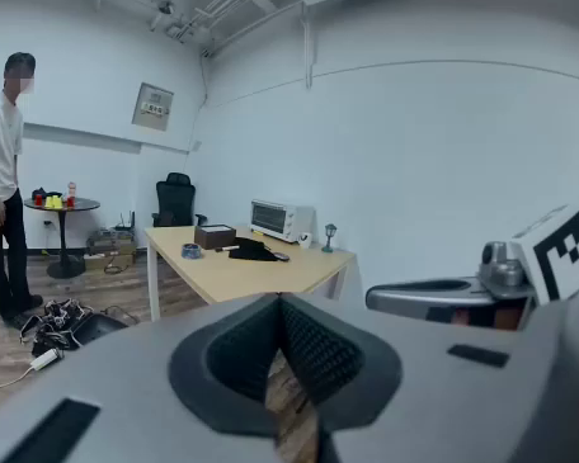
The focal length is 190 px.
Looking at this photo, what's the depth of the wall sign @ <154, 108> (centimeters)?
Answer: 174.0
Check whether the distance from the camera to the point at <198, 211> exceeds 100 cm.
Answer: yes
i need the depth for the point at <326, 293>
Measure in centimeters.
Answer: 144.4
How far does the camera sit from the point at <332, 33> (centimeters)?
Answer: 113.7
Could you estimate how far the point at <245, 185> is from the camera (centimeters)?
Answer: 182.5
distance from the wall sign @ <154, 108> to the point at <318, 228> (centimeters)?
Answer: 243.0
